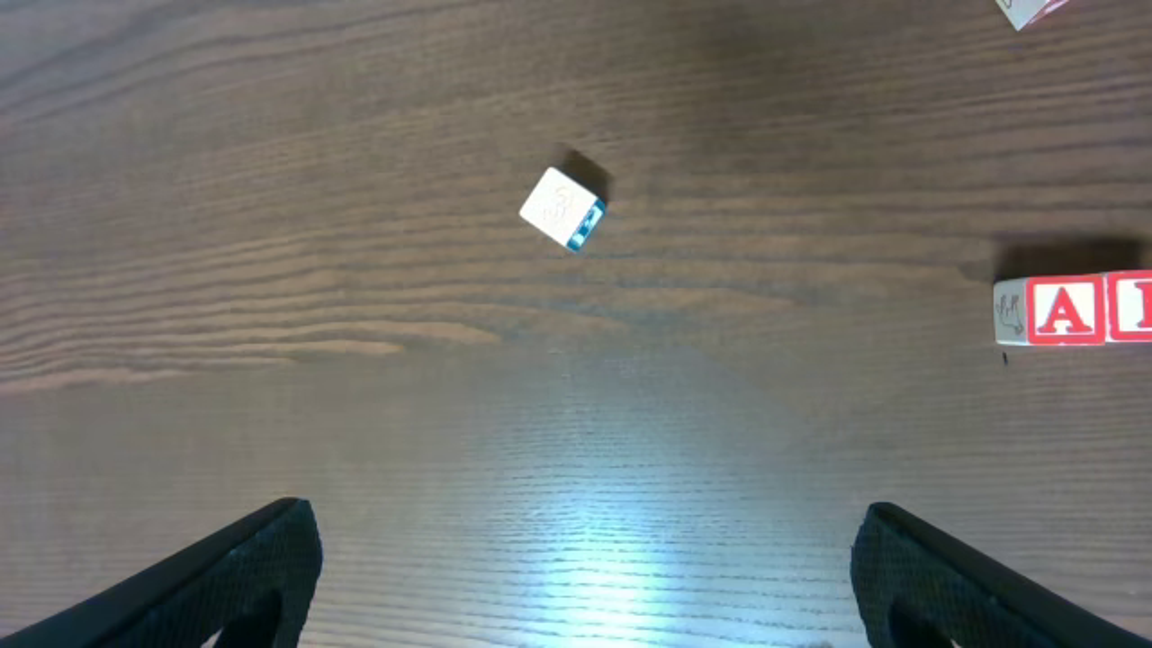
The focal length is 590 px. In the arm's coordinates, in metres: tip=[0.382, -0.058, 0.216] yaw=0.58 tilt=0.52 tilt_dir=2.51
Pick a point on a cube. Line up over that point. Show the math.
Cube: at (1050, 314)
Going straight down, the gripper lands at: (658, 401)
Gap right in the image ≈ 0.170 m
Gap up in the image ≈ 0.046 m
Image right, in the arm's axes = (cos(yaw), sin(yaw)) = (cos(0.58), sin(0.58)) = (0.836, 0.548)
Image up, in the arm's axes = (-sin(yaw), cos(yaw)) = (-0.548, 0.836)
Move = gap right × image right + gap up × image up = 0.170 × (0.836, 0.548) + 0.046 × (-0.548, 0.836) = (0.117, 0.132) m
Target = tip + move = (0.382, -0.058) + (0.117, 0.132) = (0.499, 0.074) m
Length of the move = √(0.117² + 0.132²) = 0.176 m
Lined up before the move (within 0.02 m)? 0.176 ≥ 0.02, so no
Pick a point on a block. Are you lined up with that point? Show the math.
Block: at (562, 207)
Going straight down, the gripper lands at: (658, 401)
Gap right in the image ≈ -0.047 m
Gap up in the image ≈ 0.099 m
Image right, in the arm's axes = (cos(yaw), sin(yaw)) = (cos(0.58), sin(0.58)) = (0.836, 0.548)
Image up, in the arm's axes = (-sin(yaw), cos(yaw)) = (-0.548, 0.836)
Move = gap right × image right + gap up × image up = -0.047 × (0.836, 0.548) + 0.099 × (-0.548, 0.836) = (-0.094, 0.057) m
Target = tip + move = (0.382, -0.058) + (-0.094, 0.057) = (0.288, -0.001) m
Length of the move = √((-0.094)² + 0.057²) = 0.110 m
Lined up (within 0.02 m)? 0.110 ≥ 0.02, so no
